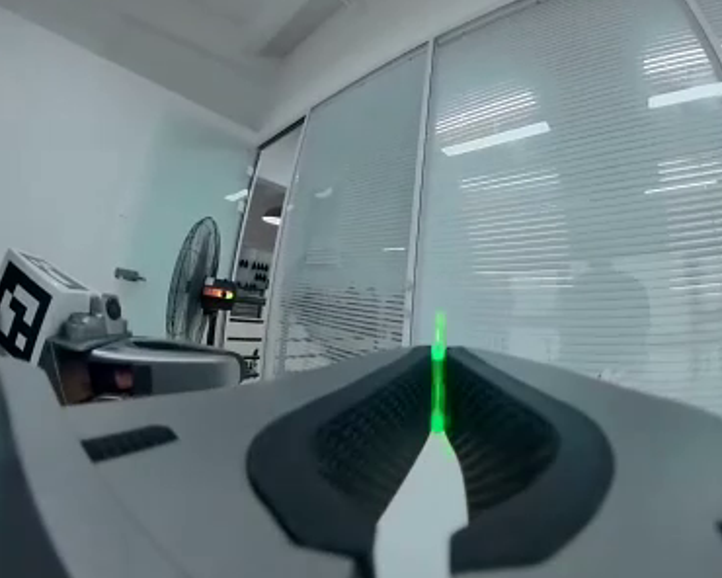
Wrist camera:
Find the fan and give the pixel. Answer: (196, 268)
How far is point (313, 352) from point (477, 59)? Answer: Straight line: 145.9 cm.
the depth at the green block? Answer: The camera can't see the green block from here.
